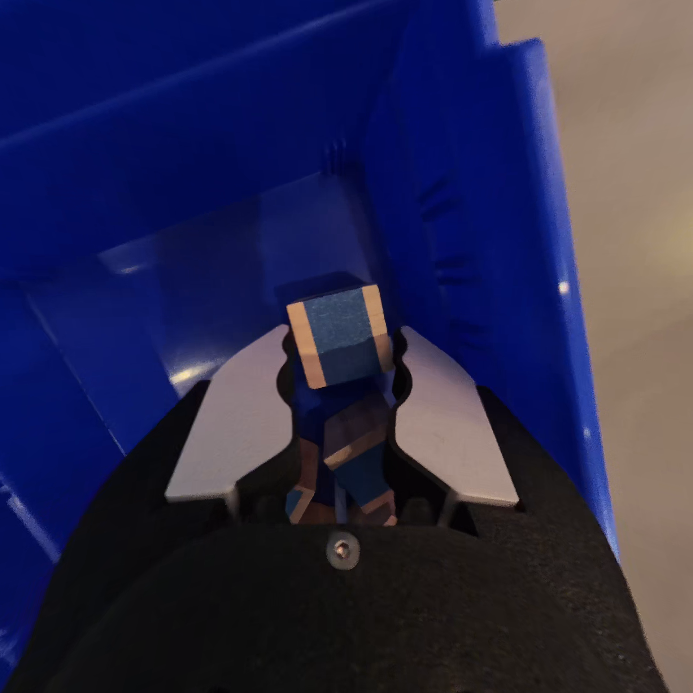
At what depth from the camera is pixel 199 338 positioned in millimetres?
160

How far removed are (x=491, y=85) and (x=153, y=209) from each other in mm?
131

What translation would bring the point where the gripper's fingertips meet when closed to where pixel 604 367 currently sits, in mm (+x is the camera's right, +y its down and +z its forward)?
(160, 21, 34)

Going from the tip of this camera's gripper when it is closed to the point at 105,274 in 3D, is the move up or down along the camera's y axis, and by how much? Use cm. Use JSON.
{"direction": "up", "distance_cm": 2.9}

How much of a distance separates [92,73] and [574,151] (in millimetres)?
197

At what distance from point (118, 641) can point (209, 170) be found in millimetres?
132

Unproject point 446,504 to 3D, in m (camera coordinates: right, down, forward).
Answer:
(0.022, 0.035, 0.064)

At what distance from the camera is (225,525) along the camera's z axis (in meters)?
0.063

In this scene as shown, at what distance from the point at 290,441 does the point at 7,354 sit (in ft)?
0.511

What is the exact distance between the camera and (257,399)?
0.085 meters

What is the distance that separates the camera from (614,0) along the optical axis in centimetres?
13.5

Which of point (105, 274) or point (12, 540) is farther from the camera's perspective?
point (105, 274)

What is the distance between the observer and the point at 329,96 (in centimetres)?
9.4

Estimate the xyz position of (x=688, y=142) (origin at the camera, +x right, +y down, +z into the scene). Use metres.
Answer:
(0.177, -0.106, 0.150)

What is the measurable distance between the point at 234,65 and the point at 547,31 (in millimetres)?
159

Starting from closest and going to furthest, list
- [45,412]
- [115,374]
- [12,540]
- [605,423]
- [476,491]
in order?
1. [476,491]
2. [12,540]
3. [45,412]
4. [115,374]
5. [605,423]

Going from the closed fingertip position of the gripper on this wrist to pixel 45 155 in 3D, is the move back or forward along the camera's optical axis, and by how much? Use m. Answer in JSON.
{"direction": "back", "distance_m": 0.066}

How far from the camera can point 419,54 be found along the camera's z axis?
0.074 meters

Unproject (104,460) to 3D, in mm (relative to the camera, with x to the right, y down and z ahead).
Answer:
(-134, 63, 161)

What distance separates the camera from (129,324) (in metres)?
0.156

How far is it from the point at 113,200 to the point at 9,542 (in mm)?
142

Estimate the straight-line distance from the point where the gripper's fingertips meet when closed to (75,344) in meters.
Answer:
0.145

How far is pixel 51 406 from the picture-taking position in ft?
0.473

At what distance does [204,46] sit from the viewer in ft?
0.213

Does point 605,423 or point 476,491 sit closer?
point 476,491

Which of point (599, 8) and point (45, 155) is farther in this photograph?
point (599, 8)

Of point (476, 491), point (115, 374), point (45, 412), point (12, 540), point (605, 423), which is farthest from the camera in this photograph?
point (605, 423)
